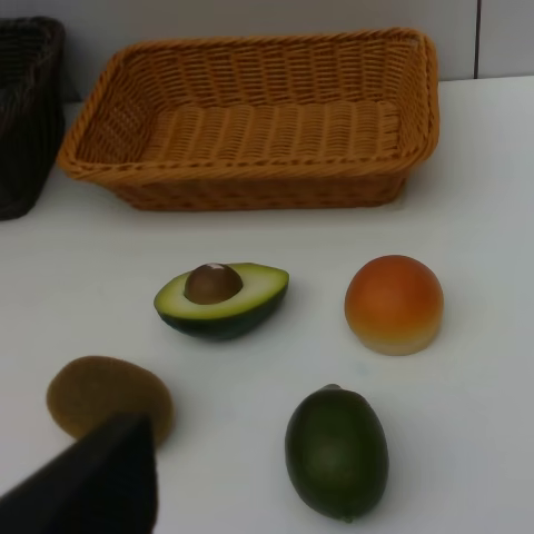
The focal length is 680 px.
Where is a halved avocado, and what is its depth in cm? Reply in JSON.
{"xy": [224, 298], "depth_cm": 44.9}
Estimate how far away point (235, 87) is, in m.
0.665
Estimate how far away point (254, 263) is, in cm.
48.5
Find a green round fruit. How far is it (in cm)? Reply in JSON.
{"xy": [335, 446], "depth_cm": 35.2}
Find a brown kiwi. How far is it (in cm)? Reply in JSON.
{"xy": [106, 394], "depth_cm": 39.7}
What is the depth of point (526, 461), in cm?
40.3
